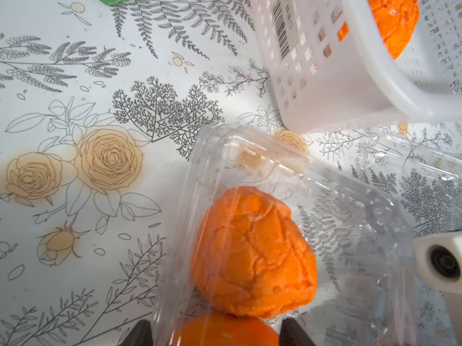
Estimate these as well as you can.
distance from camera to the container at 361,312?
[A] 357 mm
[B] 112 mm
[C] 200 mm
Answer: [C]
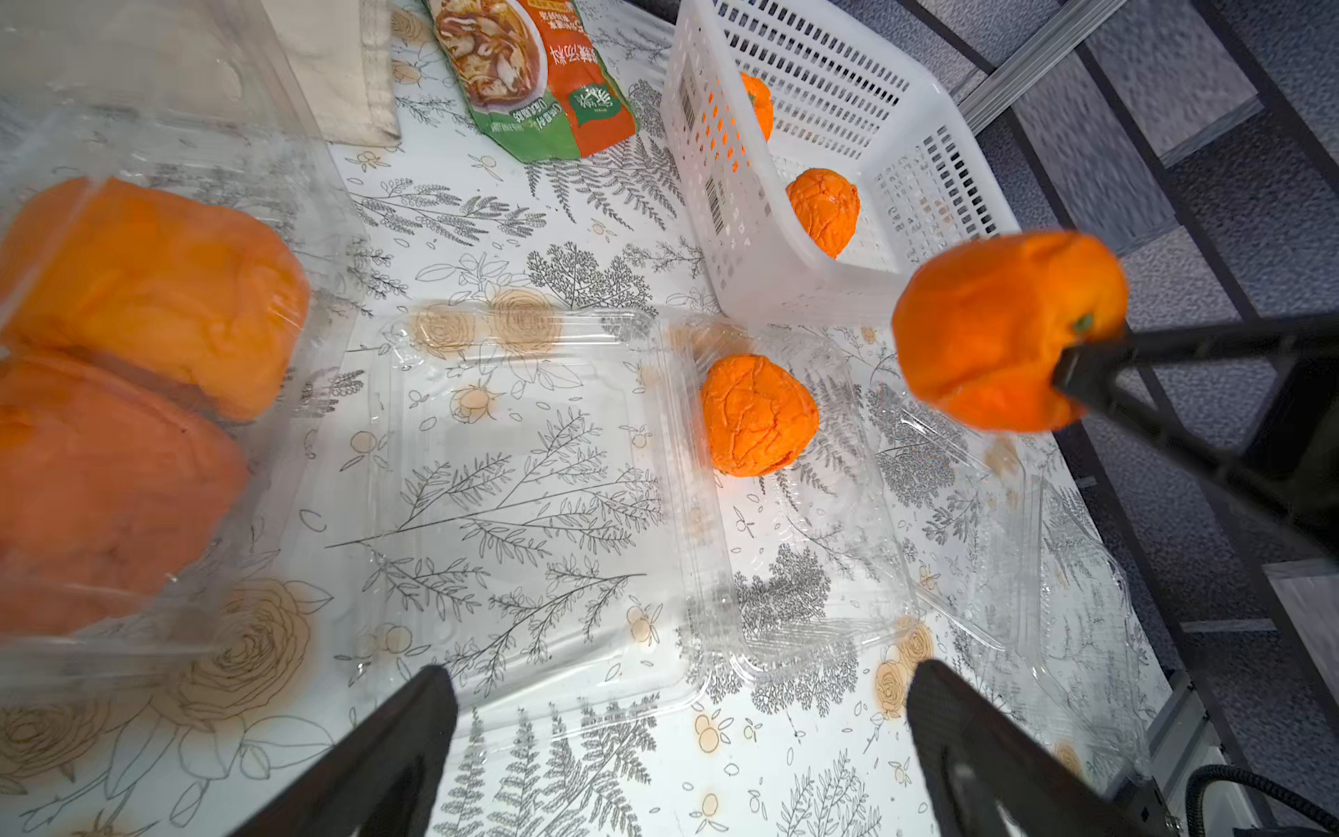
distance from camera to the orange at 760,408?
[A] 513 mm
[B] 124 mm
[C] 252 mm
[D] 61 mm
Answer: [C]
